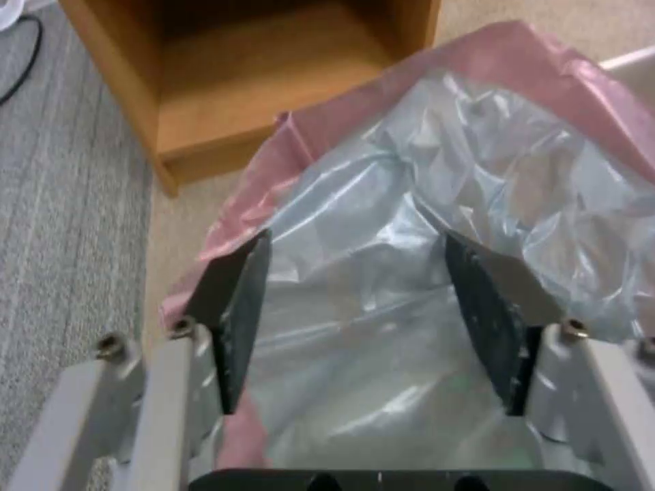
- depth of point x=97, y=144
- It's roughly 55.6 centimetres from the lens.
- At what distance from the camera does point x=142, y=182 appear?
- The camera is 52.0 centimetres from point x=142, y=182.
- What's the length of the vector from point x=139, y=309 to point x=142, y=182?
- Straight line: 16.5 centimetres.
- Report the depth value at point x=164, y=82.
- The depth is 50.0 centimetres.
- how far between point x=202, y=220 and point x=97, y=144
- Close to 24.3 centimetres.
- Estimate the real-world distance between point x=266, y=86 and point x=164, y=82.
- Somewhere around 15.7 centimetres.
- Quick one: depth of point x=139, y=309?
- Somewhere near 43.8 centimetres.
